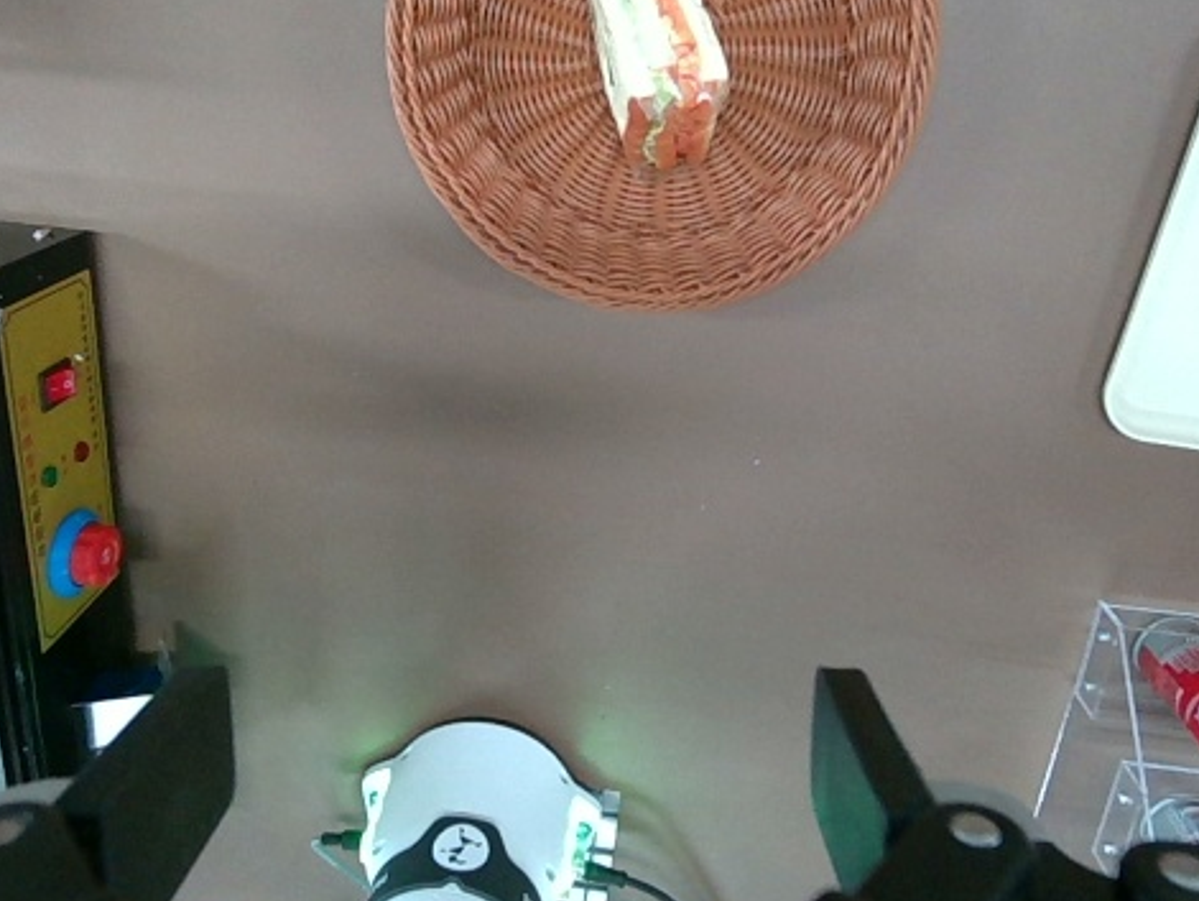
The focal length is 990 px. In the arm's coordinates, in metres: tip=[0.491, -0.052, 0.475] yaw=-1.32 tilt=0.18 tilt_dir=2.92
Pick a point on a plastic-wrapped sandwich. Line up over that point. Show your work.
Plastic-wrapped sandwich: at (662, 57)
Going straight down, the gripper lands at: (640, 208)
Offset right in the picture ≈ 0.014 m
Offset up in the picture ≈ 0.090 m
Picture right, in the arm's axes = (cos(yaw), sin(yaw)) = (cos(-1.32), sin(-1.32)) = (0.248, -0.969)
Picture up, in the arm's axes = (-sin(yaw), cos(yaw)) = (0.969, 0.248)
Move = offset right * picture right + offset up * picture up = 0.014 * (0.248, -0.969) + 0.090 * (0.969, 0.248) = (0.091, 0.009) m
New position = tip + move = (0.491, -0.052) + (0.091, 0.009) = (0.582, -0.043) m
Distance to move = sqrt(0.091^2 + 0.009^2) = 0.091 m
Lined up before the move (within 0.02 m)? 0.091 >= 0.02, so no
